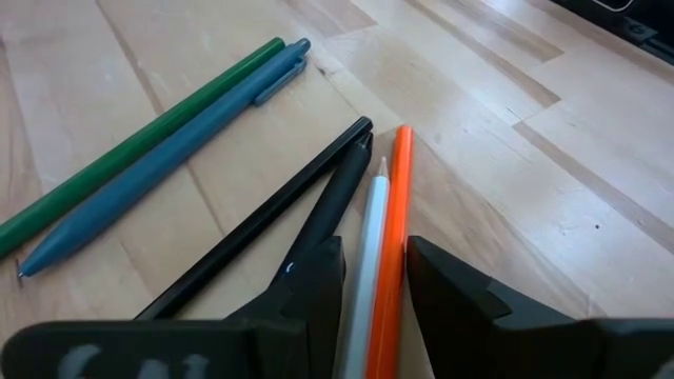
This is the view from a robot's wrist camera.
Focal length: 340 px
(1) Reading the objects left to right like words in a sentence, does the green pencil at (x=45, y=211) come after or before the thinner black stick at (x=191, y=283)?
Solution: Before
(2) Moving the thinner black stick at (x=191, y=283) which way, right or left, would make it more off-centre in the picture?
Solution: Left
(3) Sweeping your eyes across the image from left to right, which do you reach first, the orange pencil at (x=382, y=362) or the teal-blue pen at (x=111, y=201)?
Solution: The teal-blue pen
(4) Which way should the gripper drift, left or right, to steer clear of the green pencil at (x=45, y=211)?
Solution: Right
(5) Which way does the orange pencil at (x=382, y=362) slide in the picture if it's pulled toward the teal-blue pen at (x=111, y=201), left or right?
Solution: Left
